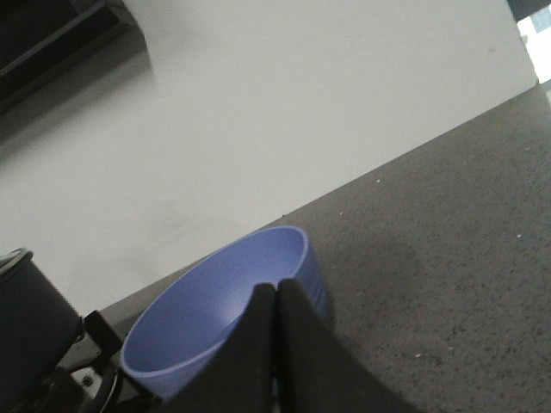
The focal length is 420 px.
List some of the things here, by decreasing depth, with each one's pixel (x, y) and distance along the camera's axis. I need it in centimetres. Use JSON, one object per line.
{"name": "black pot", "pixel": [38, 325], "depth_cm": 35.4}
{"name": "blue bowl", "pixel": [180, 332], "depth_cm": 33.2}

